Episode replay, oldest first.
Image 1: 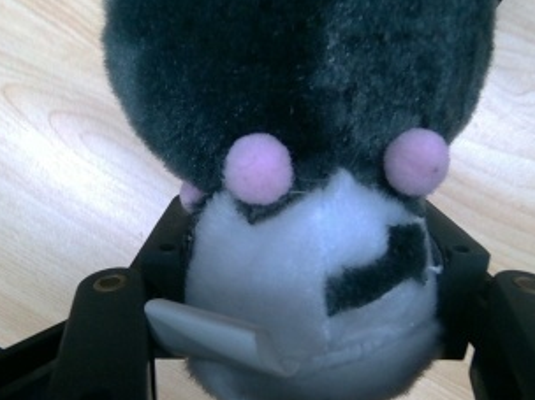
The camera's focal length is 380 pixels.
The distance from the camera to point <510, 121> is 214 mm.
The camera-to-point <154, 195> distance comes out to 219 mm.
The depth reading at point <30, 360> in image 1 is 65 mm.
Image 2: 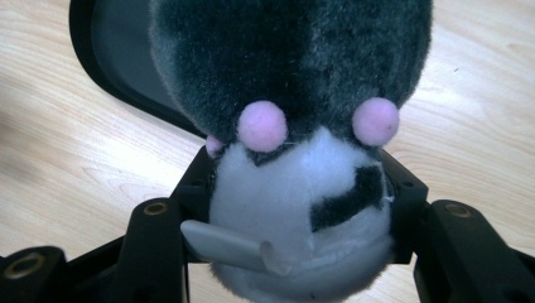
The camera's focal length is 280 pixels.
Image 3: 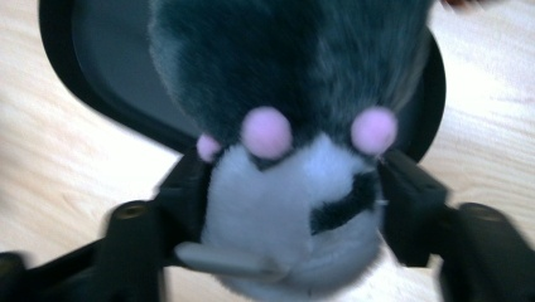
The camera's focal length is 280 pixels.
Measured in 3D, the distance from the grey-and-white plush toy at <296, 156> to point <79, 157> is 242 mm.
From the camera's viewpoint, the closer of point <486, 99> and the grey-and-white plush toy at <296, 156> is the grey-and-white plush toy at <296, 156>.
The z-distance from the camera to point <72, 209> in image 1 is 220 mm.
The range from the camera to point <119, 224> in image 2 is 307 mm.
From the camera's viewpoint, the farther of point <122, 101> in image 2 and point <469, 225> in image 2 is point <122, 101> in image 2.
